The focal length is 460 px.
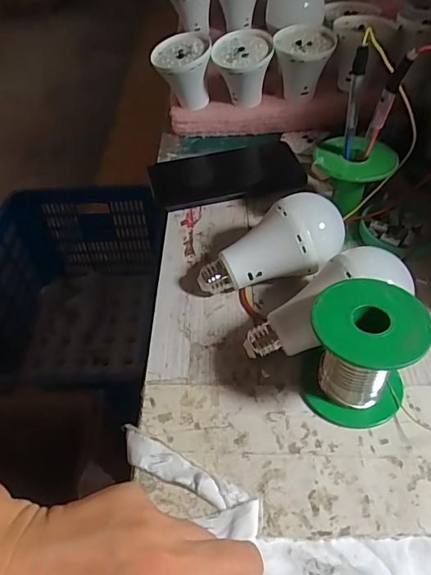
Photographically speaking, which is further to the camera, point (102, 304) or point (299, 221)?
point (102, 304)

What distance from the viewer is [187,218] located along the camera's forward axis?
472 mm

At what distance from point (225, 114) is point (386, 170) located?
0.23 m

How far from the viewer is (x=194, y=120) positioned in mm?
559

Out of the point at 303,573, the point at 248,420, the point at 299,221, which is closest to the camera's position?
the point at 303,573

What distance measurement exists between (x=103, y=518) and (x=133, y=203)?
3.778 ft

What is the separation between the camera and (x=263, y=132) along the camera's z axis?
0.57 m

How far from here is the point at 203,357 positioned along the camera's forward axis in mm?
348

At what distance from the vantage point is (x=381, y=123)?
15.10 inches

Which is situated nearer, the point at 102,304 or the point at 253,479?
the point at 253,479

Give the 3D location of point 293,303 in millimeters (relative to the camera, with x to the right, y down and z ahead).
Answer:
(56, 11, 334)

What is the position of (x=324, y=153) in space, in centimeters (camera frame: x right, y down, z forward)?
(9.5, -11.6, 41.3)

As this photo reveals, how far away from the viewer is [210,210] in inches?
18.89

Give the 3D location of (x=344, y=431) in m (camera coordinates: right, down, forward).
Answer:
(0.084, 0.094, 0.303)

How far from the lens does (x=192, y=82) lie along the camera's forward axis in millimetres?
529

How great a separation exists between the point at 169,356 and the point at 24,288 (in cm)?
116.4

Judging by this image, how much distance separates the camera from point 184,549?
19.3 cm

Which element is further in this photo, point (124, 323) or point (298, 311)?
point (124, 323)

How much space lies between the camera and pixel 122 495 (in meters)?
0.21

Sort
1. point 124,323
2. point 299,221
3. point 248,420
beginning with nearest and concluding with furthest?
point 248,420, point 299,221, point 124,323

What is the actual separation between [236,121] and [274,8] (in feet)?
0.46

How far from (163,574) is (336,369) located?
171mm

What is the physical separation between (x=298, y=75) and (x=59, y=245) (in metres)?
1.02
